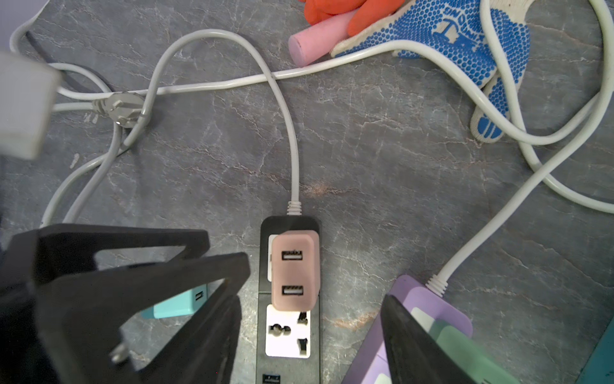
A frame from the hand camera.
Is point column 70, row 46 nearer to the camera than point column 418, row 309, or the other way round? Point column 418, row 309
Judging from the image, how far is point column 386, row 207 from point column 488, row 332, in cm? 12.3 cm
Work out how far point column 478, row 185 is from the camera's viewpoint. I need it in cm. 19.4 cm
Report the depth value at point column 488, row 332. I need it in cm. 17.8 cm
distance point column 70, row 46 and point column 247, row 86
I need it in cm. 23.8 cm
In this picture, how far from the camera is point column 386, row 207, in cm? 19.9 cm
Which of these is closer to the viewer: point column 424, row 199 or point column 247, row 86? Point column 424, row 199
